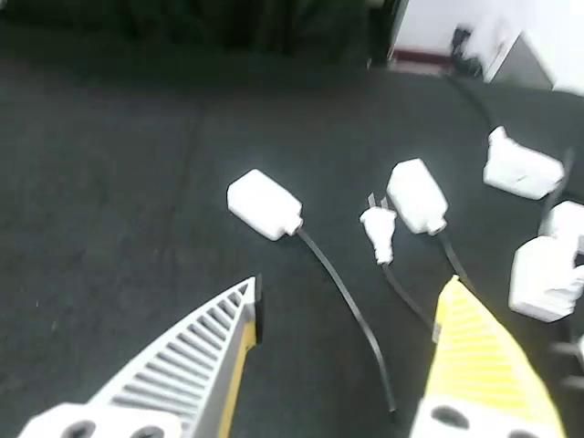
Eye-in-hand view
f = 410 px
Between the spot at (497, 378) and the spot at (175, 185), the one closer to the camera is the spot at (497, 378).
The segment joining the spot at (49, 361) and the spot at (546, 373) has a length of 280 mm.
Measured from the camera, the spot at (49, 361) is 222 mm away.
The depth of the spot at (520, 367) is 87 mm.
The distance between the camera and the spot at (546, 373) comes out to 243 mm.
